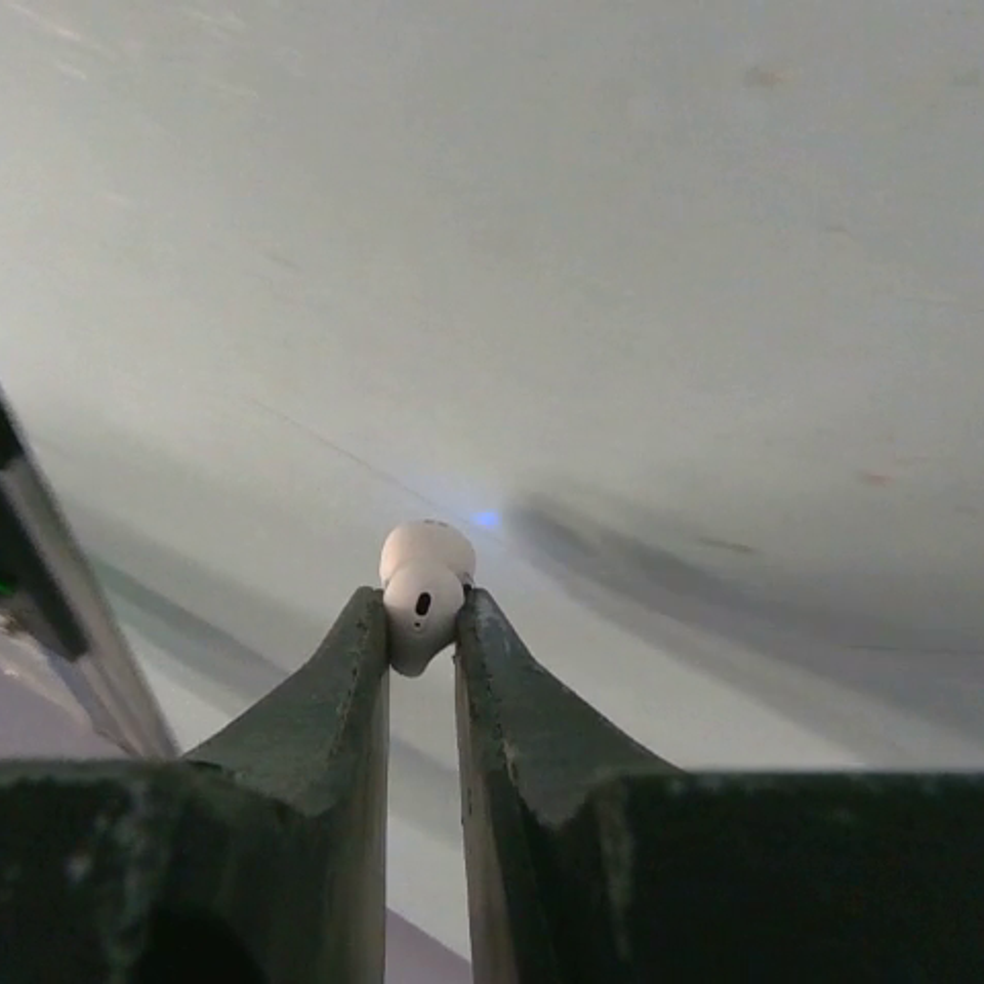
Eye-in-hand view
- What is the length of the white earbud at its widest or tallest, whichever is longer?
(A) 4.5 cm
(B) 2.4 cm
(C) 0.7 cm
(D) 1.3 cm
- B
- is the white earbud thinner than 2.6 cm across
(A) Yes
(B) No
- A
